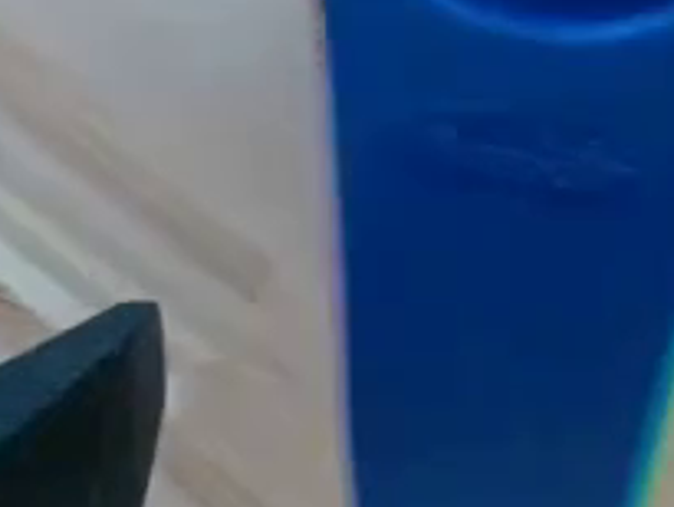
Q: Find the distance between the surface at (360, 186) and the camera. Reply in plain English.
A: In camera coordinates, the surface at (360, 186) has a depth of 111mm.
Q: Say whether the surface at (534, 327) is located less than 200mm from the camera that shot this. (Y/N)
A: Y
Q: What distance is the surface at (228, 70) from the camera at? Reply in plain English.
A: The distance from the camera to the surface at (228, 70) comes out to 186mm.
